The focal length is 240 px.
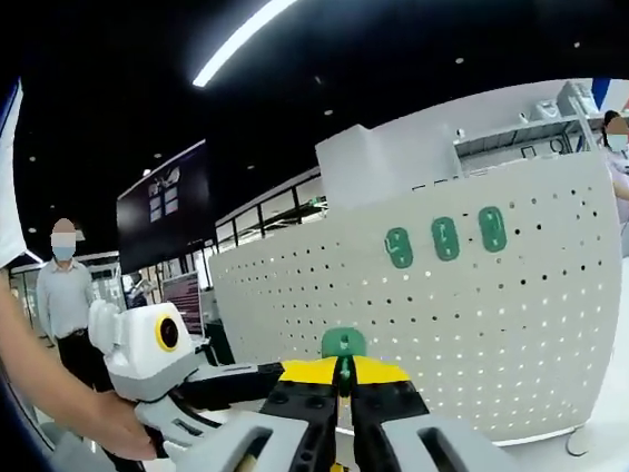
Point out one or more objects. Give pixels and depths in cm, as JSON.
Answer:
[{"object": "green hook assembly", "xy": [344, 343], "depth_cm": 11.9}]

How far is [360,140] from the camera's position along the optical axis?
2.778m

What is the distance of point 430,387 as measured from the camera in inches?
8.80

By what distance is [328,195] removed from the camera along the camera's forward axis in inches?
121.62

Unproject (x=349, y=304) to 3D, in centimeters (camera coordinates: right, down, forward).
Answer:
(4.3, 8.8, 29.0)

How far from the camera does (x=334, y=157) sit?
3.016 meters

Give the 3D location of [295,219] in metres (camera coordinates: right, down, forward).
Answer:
(-0.357, -0.304, 4.432)

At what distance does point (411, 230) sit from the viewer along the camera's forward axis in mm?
236

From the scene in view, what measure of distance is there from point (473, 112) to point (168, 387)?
10.039ft

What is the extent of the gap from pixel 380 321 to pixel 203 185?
0.650 meters

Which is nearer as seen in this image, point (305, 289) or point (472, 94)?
point (305, 289)

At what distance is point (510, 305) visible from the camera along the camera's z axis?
0.557 feet

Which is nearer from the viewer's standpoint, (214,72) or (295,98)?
(214,72)

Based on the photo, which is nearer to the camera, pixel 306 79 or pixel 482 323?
pixel 482 323

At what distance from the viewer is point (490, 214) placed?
0.599 ft

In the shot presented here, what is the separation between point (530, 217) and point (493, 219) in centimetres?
4.2

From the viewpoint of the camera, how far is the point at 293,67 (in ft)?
6.117

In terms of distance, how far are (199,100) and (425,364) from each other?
274.8cm
